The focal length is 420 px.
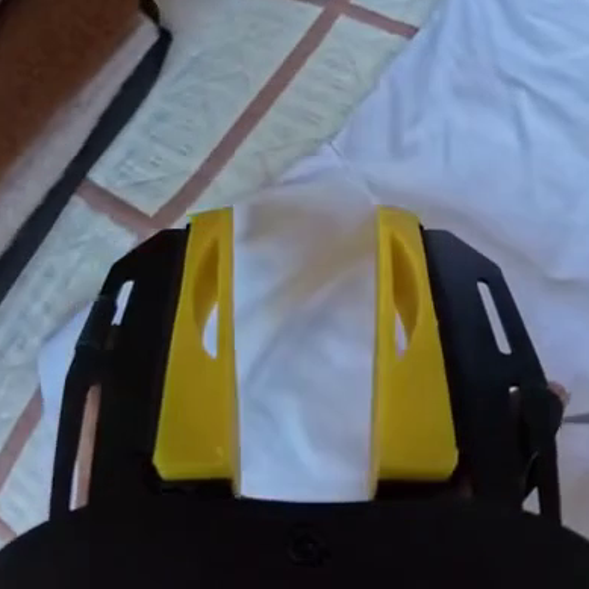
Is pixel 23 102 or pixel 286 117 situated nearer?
pixel 23 102

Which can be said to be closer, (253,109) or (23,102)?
(23,102)

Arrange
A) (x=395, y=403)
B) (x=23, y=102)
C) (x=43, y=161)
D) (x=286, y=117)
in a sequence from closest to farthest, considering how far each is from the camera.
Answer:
(x=395, y=403)
(x=23, y=102)
(x=43, y=161)
(x=286, y=117)

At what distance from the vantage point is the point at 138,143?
0.250m

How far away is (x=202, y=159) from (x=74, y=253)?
0.318 ft

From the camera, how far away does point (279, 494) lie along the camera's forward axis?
20.0 centimetres

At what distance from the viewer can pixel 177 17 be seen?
0.895 feet

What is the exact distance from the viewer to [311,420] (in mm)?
206

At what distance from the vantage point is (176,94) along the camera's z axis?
255 mm

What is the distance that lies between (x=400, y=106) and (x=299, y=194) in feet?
0.277

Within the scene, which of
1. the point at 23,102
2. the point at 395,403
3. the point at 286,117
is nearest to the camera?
the point at 395,403

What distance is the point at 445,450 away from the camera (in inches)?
2.69

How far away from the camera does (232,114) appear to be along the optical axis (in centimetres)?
24.7

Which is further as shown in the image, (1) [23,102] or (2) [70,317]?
(2) [70,317]

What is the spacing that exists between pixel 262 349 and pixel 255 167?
10.3 cm

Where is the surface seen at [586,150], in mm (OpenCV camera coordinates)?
(179, -80, 213)

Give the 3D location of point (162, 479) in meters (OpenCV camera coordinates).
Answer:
(-0.021, 0.031, 0.067)

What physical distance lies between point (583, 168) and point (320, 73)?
17.6cm

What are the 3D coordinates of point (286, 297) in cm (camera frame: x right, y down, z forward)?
(-0.4, 0.2, 22.0)

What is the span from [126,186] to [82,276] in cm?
6.1

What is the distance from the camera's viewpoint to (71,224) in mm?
241

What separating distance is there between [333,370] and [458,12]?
256 millimetres

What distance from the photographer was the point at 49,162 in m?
0.208
